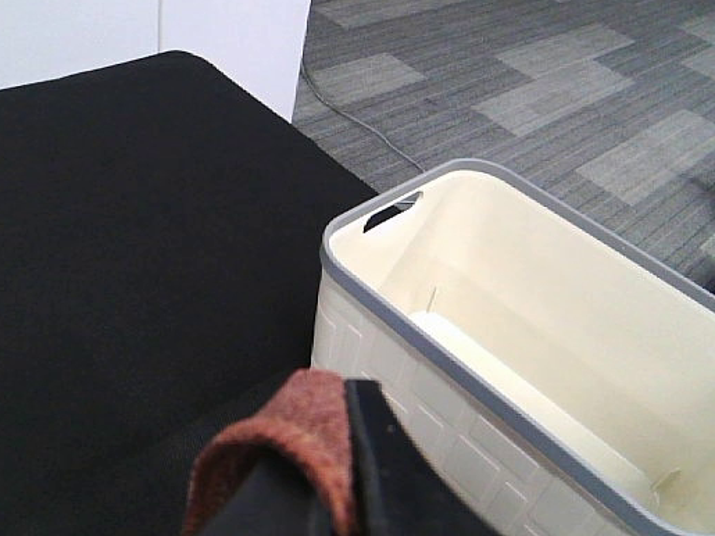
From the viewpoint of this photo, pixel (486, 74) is 311 centimetres away.
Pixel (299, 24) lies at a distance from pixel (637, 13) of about 326 centimetres.
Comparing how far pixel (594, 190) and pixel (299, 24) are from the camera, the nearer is pixel (299, 24).
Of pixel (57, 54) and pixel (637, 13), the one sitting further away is pixel (637, 13).
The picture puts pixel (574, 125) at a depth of 290 centimetres.
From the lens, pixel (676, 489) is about 66 centimetres away.
